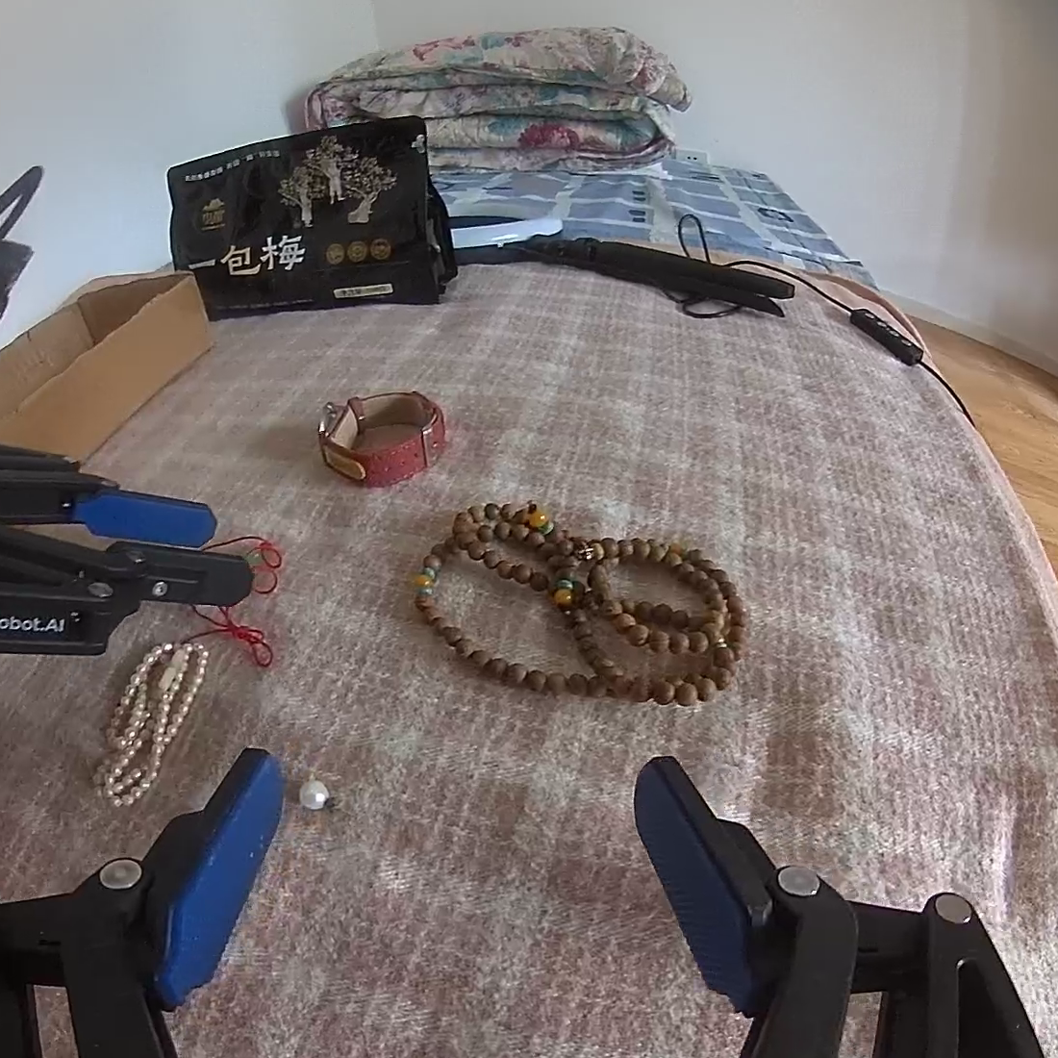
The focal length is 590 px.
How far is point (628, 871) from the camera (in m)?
0.143
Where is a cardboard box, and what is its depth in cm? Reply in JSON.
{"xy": [87, 366], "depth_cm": 29.2}
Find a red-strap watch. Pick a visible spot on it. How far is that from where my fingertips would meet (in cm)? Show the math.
Where the fingertips would meet: pixel (457, 763), depth: about 12.9 cm
Red-strap watch: pixel (407, 444), depth: about 25.2 cm
Ahead = object depth - fingertip depth = 25.2 - 12.9 = 12.3 cm
Right of the fingertips: about -2.1 cm
Down from the fingertips: about -10.4 cm
Distance = sqrt(ahead^2 + right^2 + down^2) = sqrt(12.3^2 + (-2.1)^2 + (-10.4)^2) = 16.2 cm
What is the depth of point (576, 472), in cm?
25.3
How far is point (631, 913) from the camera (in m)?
0.136
